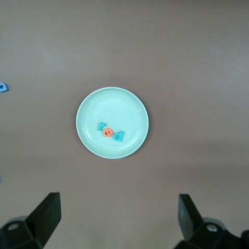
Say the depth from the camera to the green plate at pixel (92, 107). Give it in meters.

0.564 m.

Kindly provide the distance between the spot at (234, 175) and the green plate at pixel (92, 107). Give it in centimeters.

Around 46.0 cm.

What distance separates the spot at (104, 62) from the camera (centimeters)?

55.2 cm from the camera.

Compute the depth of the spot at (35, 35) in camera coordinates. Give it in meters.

It's about 0.553 m away.

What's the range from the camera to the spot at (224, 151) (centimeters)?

56.9 cm from the camera.

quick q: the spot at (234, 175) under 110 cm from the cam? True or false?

True.

